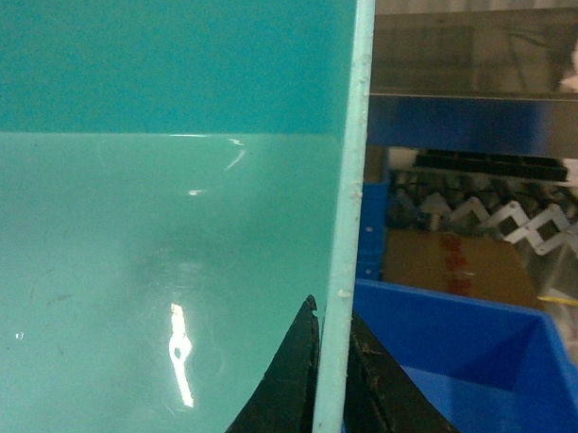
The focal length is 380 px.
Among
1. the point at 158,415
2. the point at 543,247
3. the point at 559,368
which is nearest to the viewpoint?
the point at 158,415

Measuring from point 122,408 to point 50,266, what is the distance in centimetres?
7.7

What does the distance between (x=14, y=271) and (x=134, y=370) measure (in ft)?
0.270

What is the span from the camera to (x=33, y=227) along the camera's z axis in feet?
0.626

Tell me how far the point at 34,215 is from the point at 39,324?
0.056 metres

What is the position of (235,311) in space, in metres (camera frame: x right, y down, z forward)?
(-0.023, 0.041, 0.161)

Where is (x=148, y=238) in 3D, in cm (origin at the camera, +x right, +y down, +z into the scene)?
(-6.7, 1.1, 18.1)

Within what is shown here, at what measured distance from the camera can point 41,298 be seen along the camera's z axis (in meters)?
0.177

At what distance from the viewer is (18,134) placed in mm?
213

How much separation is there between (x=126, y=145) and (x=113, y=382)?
0.380ft

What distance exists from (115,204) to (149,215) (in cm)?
2.0

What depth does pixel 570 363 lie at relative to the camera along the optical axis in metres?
0.470

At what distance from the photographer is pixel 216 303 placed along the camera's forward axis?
16.4 centimetres

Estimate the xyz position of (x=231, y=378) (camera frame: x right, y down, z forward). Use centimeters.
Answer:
(-2.3, 6.6, 15.2)

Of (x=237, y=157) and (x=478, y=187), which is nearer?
(x=237, y=157)

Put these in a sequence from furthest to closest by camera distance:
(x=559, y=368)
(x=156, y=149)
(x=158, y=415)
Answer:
(x=559, y=368)
(x=156, y=149)
(x=158, y=415)

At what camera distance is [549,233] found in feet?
3.812

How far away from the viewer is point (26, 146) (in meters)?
0.209

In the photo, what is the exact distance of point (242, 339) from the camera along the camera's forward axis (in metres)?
0.157

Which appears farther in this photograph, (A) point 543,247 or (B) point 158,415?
(A) point 543,247

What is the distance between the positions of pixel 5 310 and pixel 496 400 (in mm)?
707

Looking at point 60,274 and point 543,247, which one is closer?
point 60,274

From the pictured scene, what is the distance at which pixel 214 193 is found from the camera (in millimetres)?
183
